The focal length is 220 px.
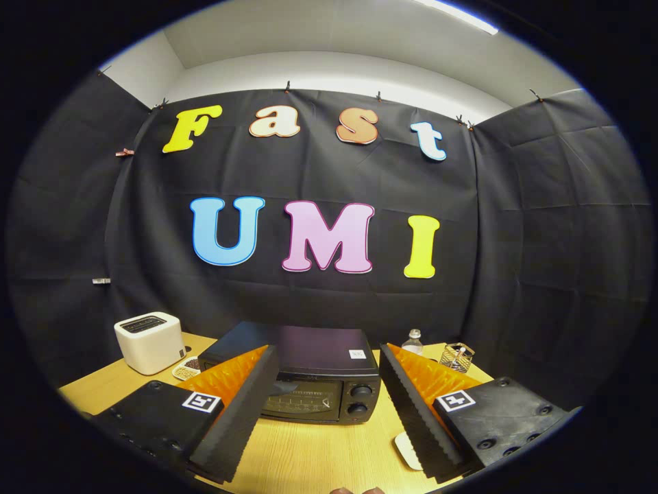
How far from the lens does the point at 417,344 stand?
1.658 ft

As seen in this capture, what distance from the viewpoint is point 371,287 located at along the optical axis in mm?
901

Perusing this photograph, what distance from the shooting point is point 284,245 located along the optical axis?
2.835 ft

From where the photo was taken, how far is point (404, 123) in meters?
0.97

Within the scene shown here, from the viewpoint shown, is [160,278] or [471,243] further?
[471,243]

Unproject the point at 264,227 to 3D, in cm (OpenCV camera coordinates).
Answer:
(-25.5, -9.0, 85.7)

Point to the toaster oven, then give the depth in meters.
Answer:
(301, 380), 0.305 meters

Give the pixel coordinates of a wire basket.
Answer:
[457, 357]

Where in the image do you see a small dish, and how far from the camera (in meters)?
(186, 370), 0.442 meters

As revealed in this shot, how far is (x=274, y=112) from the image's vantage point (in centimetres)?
87.9

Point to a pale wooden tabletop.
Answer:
(308, 453)

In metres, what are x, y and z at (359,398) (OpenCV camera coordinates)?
(0.052, 0.292, 0.295)

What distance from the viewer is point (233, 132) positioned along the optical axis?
0.84 m

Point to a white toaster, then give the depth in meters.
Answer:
(149, 341), 0.394 meters

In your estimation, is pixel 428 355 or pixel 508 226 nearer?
pixel 428 355

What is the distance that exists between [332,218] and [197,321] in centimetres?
76.9

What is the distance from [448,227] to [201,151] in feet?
4.00

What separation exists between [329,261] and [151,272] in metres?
0.80

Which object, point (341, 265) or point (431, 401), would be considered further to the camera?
point (341, 265)

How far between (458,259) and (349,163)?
720 millimetres

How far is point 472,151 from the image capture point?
99.8 centimetres

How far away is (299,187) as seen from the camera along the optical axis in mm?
882

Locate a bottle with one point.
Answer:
(411,341)
